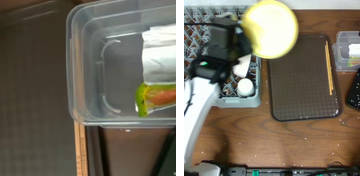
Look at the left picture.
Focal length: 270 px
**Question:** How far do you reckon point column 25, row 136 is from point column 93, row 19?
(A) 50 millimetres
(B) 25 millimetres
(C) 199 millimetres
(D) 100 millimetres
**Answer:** C

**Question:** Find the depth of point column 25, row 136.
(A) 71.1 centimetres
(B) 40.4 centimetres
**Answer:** B

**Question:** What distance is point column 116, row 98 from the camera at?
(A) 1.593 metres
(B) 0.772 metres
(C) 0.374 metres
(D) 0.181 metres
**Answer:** C

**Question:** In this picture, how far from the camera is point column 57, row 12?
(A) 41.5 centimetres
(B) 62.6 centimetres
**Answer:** A

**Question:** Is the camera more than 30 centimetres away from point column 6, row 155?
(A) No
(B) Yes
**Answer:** B

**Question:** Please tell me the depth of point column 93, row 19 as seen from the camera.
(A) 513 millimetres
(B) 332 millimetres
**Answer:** B

